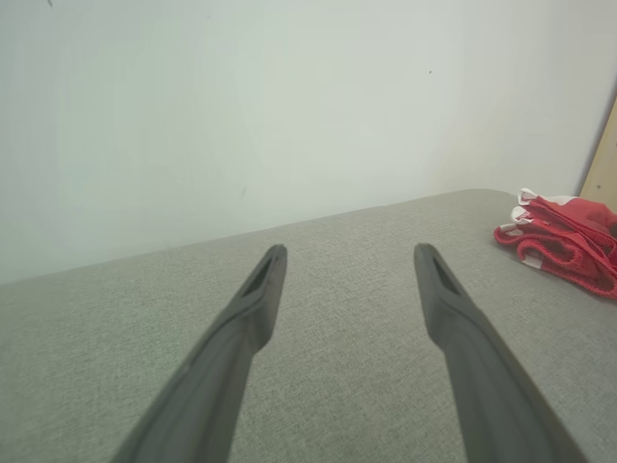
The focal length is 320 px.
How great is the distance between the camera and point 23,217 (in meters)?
0.419

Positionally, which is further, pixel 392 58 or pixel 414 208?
pixel 392 58

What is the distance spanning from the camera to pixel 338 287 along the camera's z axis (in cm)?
26.2

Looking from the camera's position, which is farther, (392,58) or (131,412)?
(392,58)

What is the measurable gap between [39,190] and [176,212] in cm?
16.1

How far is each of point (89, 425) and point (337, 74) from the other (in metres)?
0.543

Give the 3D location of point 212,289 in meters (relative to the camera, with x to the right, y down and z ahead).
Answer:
(-0.078, 0.048, 0.265)

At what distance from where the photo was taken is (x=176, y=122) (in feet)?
1.502

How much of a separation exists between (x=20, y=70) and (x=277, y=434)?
0.469m

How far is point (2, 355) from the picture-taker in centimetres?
20.5

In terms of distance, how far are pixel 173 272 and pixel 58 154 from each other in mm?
260

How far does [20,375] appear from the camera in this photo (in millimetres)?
189

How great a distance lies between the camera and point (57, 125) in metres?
0.403

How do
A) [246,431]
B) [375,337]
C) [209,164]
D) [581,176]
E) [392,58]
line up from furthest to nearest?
1. [581,176]
2. [392,58]
3. [209,164]
4. [375,337]
5. [246,431]

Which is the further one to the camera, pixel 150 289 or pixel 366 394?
pixel 150 289

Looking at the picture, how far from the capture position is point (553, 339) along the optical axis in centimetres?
20.7

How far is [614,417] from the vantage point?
15.7 cm

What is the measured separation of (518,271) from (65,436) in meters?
0.363

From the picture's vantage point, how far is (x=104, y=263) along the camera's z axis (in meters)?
0.320

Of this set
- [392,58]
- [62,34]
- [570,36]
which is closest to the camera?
[62,34]

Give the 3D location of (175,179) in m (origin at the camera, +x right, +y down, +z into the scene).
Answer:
(-0.193, -0.076, 0.483)

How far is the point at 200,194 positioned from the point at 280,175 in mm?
135

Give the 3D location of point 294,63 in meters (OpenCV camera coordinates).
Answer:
(-0.020, -0.261, 0.497)
